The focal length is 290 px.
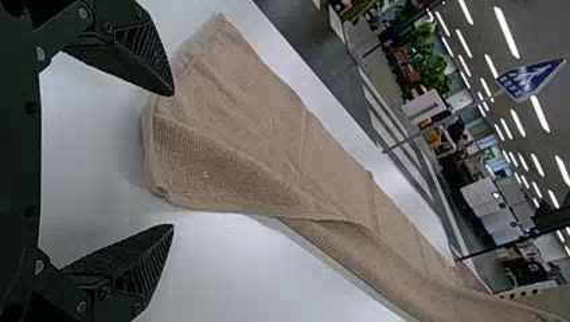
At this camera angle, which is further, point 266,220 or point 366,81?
point 366,81

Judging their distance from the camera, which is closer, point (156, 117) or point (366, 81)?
point (156, 117)

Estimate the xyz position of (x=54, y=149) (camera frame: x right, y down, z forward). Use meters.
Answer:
(-0.153, -0.007, 0.191)

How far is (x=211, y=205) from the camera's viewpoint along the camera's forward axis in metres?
0.26

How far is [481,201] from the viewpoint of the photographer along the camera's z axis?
7.34 m

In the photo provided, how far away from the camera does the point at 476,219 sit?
24.419ft

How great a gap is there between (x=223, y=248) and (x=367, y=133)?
4.20 meters

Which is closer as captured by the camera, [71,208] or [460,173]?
[71,208]

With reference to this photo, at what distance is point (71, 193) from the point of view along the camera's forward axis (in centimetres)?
18.7

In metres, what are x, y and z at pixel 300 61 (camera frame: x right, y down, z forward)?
(0.032, -0.208, 0.610)

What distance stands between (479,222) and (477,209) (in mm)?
314

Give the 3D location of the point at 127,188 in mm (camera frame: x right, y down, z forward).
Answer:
(-118, 22, 216)

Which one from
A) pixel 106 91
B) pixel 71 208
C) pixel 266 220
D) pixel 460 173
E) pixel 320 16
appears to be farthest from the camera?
pixel 460 173

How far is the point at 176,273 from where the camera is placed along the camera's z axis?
0.21 metres

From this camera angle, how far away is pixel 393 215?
20.35 inches

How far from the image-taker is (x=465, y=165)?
7836mm

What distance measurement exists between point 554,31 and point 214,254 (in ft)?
18.88

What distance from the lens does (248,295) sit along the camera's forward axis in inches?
9.90

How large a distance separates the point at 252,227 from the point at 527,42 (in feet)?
22.14

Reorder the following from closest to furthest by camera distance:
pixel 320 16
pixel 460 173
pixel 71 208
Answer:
pixel 71 208 < pixel 320 16 < pixel 460 173

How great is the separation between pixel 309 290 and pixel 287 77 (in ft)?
1.21

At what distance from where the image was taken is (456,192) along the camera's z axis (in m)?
7.60

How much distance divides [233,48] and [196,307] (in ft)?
1.09
